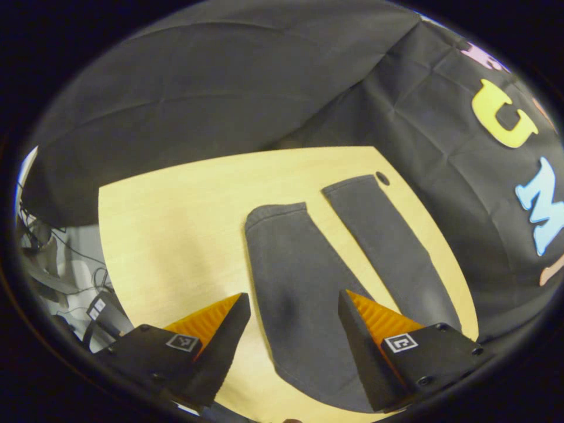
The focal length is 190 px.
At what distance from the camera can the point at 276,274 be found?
253mm

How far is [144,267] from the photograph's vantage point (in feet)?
0.619

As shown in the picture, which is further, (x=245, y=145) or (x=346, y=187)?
(x=245, y=145)

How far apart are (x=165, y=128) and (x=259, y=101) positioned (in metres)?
0.422

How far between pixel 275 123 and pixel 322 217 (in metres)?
0.780

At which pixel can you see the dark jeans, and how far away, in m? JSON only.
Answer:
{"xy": [296, 282], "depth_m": 0.257}

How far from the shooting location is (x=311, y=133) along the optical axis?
3.705 feet

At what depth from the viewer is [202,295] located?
0.201 metres

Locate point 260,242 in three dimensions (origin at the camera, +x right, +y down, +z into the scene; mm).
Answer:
(-32, 52, 270)

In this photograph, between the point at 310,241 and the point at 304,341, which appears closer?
the point at 304,341

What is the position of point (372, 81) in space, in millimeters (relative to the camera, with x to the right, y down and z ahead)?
(480, -817, 707)

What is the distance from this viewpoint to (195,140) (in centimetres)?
72.5

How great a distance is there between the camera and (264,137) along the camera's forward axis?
96.8cm

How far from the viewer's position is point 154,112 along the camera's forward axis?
0.472 meters

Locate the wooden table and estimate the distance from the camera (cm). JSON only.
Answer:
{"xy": [173, 223], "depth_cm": 24.1}

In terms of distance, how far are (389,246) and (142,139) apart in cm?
91.2

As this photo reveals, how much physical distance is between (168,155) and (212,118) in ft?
0.882

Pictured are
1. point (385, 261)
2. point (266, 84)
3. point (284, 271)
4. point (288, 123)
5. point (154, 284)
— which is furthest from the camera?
point (288, 123)

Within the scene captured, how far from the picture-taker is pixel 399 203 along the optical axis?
1.663 ft
